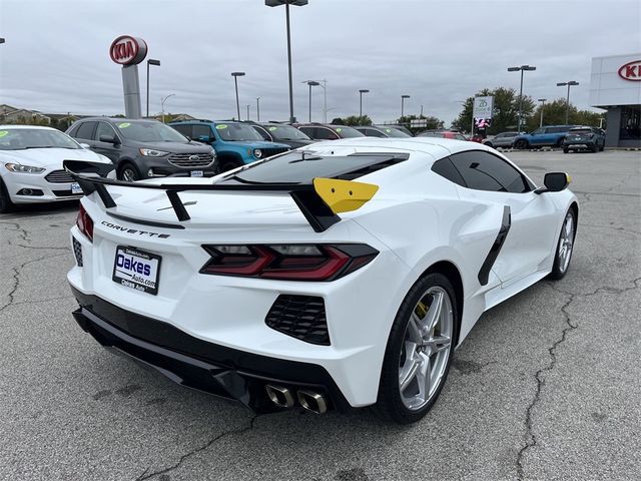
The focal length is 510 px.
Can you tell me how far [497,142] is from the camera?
40.2 m

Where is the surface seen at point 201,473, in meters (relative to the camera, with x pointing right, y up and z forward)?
(-0.51, -1.00, 2.21)

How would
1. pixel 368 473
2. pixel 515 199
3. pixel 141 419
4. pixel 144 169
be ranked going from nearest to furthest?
pixel 368 473 < pixel 141 419 < pixel 515 199 < pixel 144 169

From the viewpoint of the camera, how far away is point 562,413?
2.62 meters

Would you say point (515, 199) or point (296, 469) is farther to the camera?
point (515, 199)

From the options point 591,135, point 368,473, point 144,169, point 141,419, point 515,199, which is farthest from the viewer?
point 591,135

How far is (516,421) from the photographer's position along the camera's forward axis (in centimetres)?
256

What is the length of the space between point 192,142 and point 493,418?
949 cm

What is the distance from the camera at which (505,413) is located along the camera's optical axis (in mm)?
2629

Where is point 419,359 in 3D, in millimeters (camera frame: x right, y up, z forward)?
(491, -591, 2559)

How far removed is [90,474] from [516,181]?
335 centimetres

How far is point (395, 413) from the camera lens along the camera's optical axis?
92.4 inches

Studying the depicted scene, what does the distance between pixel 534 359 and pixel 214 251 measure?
2.24 m

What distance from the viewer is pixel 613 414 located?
261cm

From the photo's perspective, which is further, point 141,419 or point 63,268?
point 63,268

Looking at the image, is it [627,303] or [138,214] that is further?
[627,303]

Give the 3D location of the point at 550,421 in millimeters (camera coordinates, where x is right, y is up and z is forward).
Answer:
(1144, -900, 2559)

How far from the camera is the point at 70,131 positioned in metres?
11.7

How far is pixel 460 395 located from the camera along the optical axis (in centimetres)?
281

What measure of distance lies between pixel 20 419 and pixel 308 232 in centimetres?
185

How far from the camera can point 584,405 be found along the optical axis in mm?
2697

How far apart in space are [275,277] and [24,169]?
25.8 ft

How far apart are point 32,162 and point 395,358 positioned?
8048 mm
